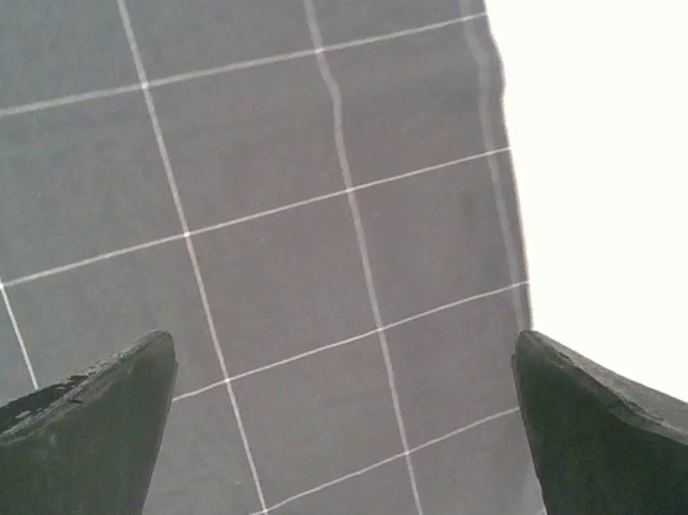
How deep is the dark grey checked cloth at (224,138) relative to the fingertips, in the gripper's pointing direction? Answer: About 17.4 cm.
Please say if the dark grey checked cloth is on the left or right of the tool. Answer: My answer: left.
